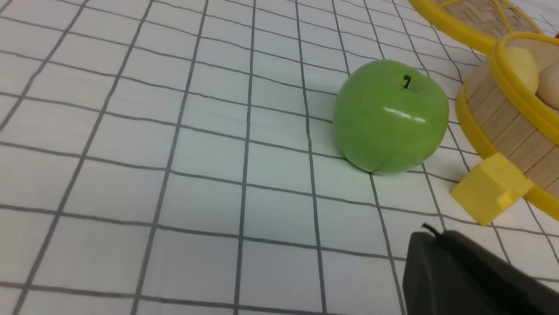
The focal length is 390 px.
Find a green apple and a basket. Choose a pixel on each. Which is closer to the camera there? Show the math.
Green apple: at (391, 112), depth ≈ 24.7 cm
Basket: at (509, 124), depth ≈ 32.7 cm
Comparison: 24.7 < 32.7
Closer to the camera: green apple
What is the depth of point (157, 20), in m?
0.336
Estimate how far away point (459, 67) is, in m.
0.453
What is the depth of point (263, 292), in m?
0.205
